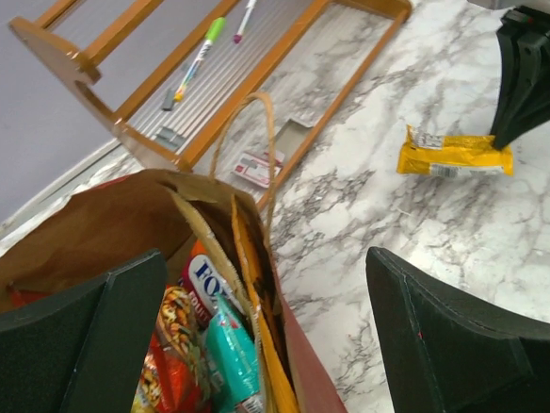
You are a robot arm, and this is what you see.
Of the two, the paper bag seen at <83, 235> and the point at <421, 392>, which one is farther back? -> Looks like the paper bag seen at <83, 235>.
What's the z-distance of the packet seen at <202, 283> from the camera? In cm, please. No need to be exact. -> Roughly 39cm from the viewpoint.
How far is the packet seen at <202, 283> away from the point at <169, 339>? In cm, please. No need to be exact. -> About 11cm.
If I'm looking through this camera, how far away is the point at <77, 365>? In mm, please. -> Depth: 85mm.
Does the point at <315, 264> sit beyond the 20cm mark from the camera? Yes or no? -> Yes.
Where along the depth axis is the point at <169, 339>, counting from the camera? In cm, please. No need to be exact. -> That's 27cm.
